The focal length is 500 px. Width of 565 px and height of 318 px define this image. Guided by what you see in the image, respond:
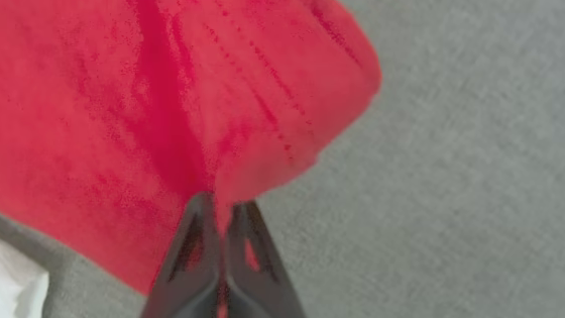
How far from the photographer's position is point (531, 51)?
191 mm

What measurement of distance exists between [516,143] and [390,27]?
6.5cm

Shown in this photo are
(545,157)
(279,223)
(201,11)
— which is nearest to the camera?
(201,11)

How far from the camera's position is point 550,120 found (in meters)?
0.20

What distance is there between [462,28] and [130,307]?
0.508ft

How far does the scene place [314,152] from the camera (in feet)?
0.55

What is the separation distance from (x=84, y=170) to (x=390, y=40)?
0.11 metres

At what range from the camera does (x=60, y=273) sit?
16.7 centimetres

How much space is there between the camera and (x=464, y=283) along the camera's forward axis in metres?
0.20

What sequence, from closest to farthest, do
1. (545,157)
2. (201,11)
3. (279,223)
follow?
(201,11), (279,223), (545,157)

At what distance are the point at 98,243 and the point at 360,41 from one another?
11.1cm

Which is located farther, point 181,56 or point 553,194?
point 553,194

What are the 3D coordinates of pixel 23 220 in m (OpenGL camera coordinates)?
(-0.087, -0.021, -0.155)

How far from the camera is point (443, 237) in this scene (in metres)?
0.19

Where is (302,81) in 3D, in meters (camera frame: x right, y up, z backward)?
(0.006, 0.025, -0.161)

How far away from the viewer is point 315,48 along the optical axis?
16.3 cm

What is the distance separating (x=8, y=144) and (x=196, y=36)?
0.231 ft

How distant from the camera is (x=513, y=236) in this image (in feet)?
0.66

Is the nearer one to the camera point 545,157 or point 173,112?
point 173,112

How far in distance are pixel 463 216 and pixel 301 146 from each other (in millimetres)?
74

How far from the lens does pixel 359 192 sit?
7.25 inches

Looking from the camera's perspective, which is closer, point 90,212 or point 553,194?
point 90,212

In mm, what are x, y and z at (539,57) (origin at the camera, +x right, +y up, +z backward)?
(92, 37, -192)
